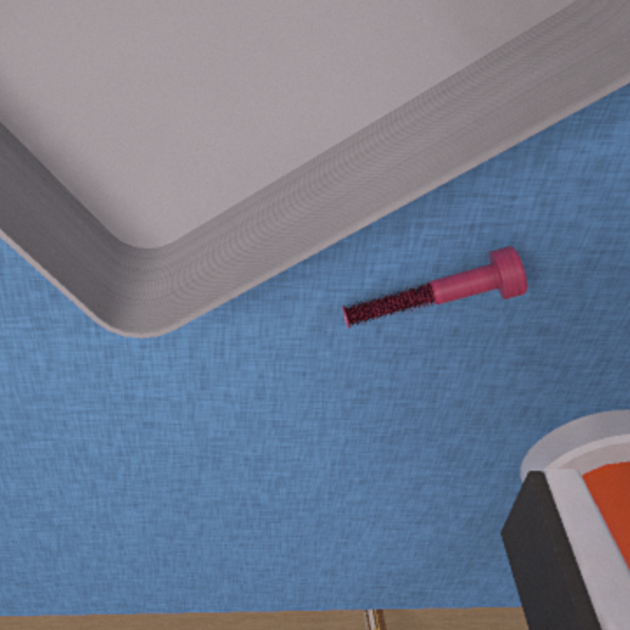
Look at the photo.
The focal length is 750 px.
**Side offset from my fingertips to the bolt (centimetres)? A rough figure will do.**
11 cm to the right

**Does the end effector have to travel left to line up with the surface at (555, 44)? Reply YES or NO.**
NO

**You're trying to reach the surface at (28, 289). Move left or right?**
left

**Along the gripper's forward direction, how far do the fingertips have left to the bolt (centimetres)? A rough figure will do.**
19 cm

